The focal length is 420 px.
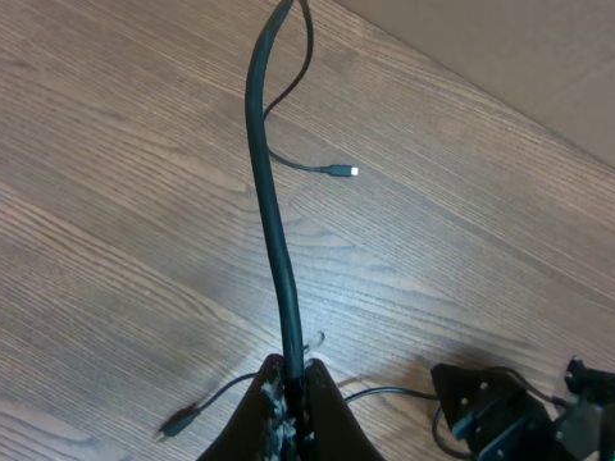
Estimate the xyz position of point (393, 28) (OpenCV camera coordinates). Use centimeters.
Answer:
(10.4, -24.4, 50.3)

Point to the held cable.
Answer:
[268, 192]

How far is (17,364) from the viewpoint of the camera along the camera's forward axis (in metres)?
0.382

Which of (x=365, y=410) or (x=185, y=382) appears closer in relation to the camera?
(x=185, y=382)

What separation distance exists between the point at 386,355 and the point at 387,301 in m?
0.057

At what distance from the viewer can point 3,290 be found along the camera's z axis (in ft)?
1.277

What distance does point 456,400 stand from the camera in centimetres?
35.3

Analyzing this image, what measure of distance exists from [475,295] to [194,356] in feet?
1.034

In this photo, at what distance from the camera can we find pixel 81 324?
39.7cm

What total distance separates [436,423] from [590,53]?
40.9cm

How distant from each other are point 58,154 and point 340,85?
0.315 m

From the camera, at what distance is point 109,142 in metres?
0.430

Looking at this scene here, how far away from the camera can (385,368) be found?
0.443 m

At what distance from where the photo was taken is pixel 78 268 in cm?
40.5

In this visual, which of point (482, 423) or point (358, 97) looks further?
point (358, 97)

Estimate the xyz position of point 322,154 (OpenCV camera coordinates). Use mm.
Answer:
(16, -86, 470)

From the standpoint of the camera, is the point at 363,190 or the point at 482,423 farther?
the point at 363,190

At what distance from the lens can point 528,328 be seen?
0.481 meters
